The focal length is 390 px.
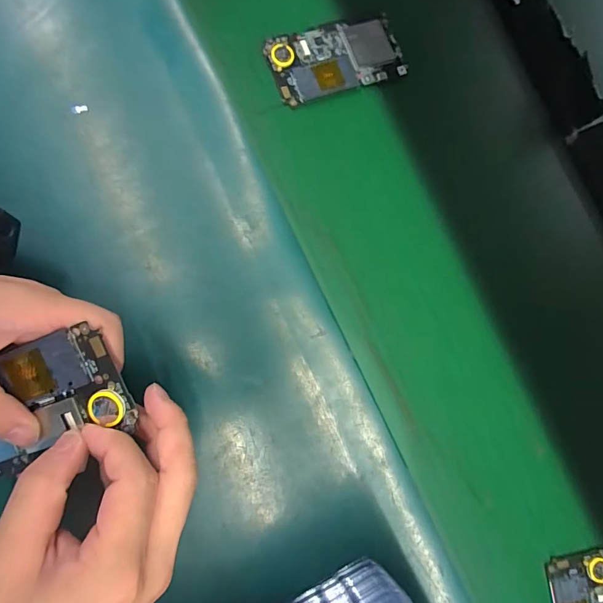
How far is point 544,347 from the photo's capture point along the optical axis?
466 millimetres

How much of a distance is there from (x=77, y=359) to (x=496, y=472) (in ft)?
1.111

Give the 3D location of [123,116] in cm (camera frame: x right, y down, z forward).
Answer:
(-14.8, -15.1, 32.7)

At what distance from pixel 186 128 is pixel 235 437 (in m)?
0.255

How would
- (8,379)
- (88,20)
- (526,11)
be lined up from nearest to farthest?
(8,379), (88,20), (526,11)

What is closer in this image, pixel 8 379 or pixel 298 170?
pixel 8 379

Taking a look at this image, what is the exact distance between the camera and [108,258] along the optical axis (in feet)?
1.008

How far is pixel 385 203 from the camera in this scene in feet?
1.207

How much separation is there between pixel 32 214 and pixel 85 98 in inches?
4.20

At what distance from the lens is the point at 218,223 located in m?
0.324

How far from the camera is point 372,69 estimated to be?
15.00 inches

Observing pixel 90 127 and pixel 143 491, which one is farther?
pixel 90 127

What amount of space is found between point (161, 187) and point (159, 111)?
0.212ft

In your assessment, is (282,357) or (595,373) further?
(595,373)

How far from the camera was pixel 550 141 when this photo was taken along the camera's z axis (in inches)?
16.99

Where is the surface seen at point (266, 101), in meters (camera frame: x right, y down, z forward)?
(-0.032, -0.175, 0.360)

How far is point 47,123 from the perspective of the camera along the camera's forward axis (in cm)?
31.4

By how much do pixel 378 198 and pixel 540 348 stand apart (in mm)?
274

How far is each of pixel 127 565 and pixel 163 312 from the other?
18.8cm

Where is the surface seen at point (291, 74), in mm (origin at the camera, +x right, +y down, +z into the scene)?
(-10, -199, 363)

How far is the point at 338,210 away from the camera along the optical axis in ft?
1.161

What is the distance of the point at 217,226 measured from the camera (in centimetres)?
32.4

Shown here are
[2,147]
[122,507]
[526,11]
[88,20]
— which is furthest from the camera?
[526,11]
